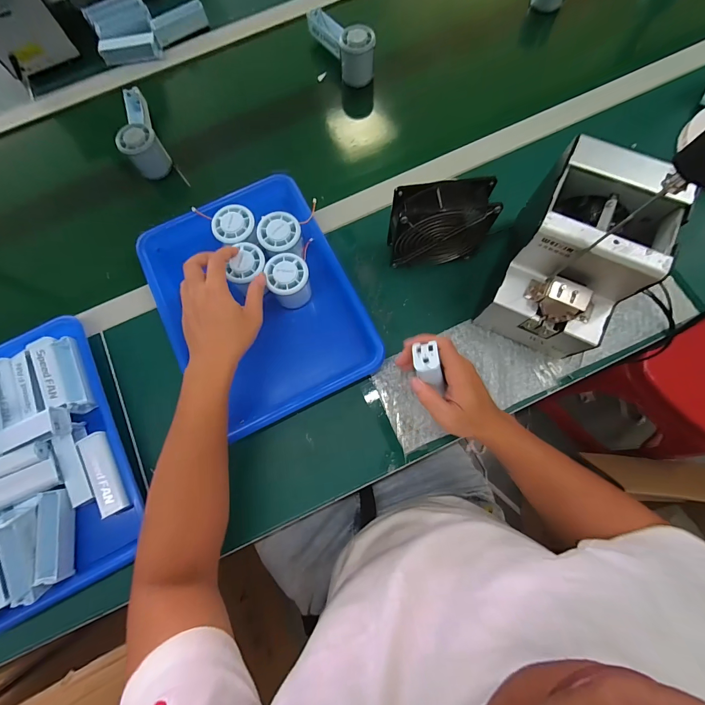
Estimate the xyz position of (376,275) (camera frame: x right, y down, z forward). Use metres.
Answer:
(0.034, -0.112, 0.476)

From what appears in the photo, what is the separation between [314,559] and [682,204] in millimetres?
637

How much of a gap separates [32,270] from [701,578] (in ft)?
4.08

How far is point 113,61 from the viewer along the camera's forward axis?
1.920ft

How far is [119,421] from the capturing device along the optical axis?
41.8 centimetres

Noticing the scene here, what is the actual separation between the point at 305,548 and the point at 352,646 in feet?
0.95

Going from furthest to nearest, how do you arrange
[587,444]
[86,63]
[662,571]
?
1. [587,444]
2. [86,63]
3. [662,571]

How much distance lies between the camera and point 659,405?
76.5 centimetres

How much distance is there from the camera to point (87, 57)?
60.1cm

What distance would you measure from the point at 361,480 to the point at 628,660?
271 mm

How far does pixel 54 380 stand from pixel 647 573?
2.070 ft

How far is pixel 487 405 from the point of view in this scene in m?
0.37

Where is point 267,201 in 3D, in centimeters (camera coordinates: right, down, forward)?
(-13.0, -23.0, 49.4)

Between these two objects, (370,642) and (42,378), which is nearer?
(370,642)

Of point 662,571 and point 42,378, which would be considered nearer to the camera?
point 662,571

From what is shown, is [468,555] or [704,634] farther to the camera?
[468,555]

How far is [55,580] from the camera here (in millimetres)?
362

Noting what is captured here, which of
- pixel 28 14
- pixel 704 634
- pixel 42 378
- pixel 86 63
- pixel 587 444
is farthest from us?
pixel 587 444

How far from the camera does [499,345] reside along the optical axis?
0.45 m

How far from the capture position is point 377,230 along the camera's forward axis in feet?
1.64

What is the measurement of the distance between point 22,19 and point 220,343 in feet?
2.29

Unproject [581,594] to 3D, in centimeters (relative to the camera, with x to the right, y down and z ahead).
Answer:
(15.5, 16.4, 22.3)

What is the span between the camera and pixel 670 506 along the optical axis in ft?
2.96
